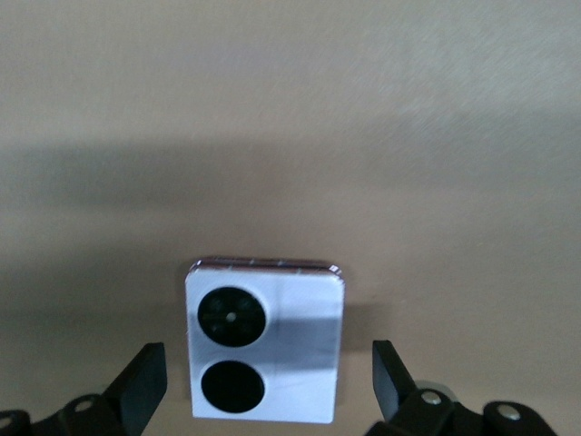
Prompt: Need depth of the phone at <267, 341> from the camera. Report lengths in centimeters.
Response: 16.5 centimeters

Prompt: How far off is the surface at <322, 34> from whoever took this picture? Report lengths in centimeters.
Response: 14.5 centimeters

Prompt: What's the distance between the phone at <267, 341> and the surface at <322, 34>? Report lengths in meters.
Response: 0.137 meters

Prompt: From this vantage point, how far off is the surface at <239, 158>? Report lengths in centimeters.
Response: 15.9 centimeters

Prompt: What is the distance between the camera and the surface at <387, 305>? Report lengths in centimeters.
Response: 17.6 centimeters

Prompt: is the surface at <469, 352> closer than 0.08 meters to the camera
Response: No

